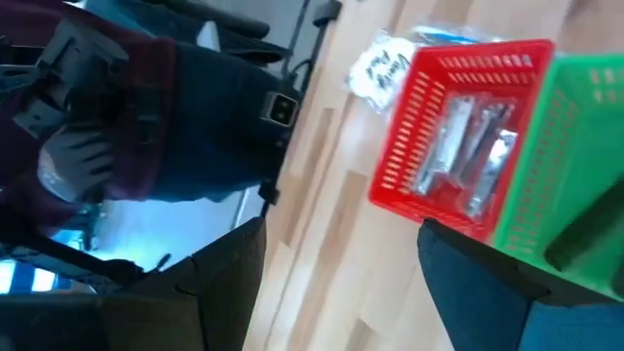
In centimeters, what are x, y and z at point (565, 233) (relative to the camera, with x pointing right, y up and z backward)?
(18.2, -4.1, -22.5)

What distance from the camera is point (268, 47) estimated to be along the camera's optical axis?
1.37 m

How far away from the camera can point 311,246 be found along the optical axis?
0.43 metres

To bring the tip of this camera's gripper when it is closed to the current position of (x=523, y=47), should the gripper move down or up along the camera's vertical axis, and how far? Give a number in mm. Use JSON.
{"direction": "up", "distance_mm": 113}

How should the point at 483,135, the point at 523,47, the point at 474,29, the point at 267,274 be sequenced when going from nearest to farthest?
the point at 523,47
the point at 483,135
the point at 474,29
the point at 267,274

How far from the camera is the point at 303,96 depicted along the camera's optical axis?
1.675 ft

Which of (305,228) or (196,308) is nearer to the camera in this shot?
(196,308)

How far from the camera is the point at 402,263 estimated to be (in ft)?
1.07

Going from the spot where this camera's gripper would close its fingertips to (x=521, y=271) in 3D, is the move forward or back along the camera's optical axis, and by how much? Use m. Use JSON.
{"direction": "back", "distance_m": 0.042}

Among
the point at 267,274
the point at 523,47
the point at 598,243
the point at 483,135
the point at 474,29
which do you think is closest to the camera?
the point at 598,243

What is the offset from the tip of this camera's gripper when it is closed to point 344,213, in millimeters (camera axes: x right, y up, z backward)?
(30, -27, -290)

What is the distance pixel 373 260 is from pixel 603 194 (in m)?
0.21

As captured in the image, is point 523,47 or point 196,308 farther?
point 523,47

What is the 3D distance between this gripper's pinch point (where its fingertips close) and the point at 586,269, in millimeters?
207

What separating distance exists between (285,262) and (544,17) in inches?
16.10

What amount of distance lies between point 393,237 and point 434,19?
0.25 meters

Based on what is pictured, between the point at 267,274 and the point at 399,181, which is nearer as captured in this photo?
the point at 399,181

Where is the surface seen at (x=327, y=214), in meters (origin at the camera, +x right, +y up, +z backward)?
(0.020, -0.049, -0.422)

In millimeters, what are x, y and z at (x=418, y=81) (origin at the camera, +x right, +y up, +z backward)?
(102, 92, -303)

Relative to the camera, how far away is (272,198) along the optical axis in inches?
20.35

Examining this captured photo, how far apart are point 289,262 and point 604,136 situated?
0.37 metres

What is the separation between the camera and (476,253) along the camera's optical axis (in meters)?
0.08

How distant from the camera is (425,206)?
30.2 cm

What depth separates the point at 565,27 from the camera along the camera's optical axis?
0.850 feet

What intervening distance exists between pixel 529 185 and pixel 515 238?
39 mm

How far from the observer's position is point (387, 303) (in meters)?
0.33

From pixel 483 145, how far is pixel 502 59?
0.07 meters
